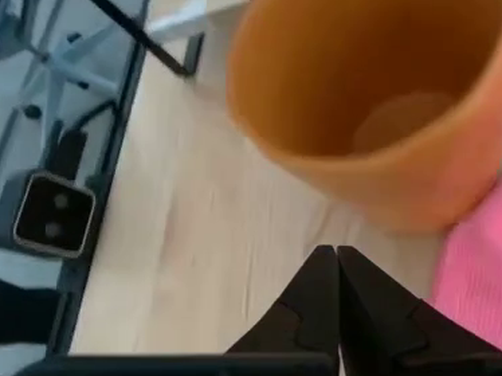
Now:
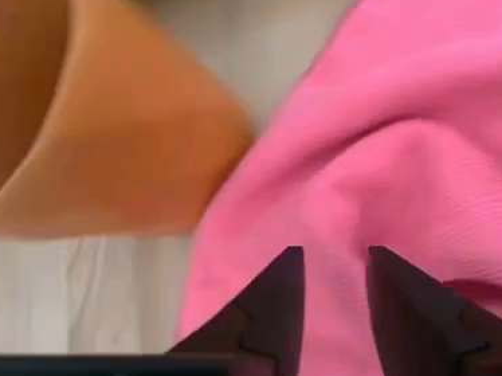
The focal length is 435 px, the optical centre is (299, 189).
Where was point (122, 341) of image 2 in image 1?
hidden
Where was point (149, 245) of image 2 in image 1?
[421, 234]
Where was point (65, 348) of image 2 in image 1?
hidden
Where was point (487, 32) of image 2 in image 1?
out of view
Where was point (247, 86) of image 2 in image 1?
out of view
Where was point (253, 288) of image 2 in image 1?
on the gripper
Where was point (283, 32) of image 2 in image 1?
out of view
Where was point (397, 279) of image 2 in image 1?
on the gripper
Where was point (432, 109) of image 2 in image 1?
out of view
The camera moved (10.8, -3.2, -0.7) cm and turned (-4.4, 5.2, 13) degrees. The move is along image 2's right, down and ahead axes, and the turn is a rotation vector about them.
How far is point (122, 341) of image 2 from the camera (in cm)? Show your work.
Same point in image 1: hidden, so can't triangulate
Depth by eye ≈ 19.8 cm
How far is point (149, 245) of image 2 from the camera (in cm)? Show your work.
Same point in image 1: (421, 234)
Lens distortion: small
With the camera's turn undone = (421, 234) rotated by (4.4, -5.2, -13) degrees = (382, 177)
Disparity in x = 382 - 149 = 233 px
Pixels from centre = 382 - 299 = 83 px
Depth = (focal length · move right - pixels from centre · move ahead) / disparity = (435 · 10.8 - 83 · (-0.7)) / 233 = (4698 - (-58.1)) / 233 = 4756.1 / 233 = 20.4 cm
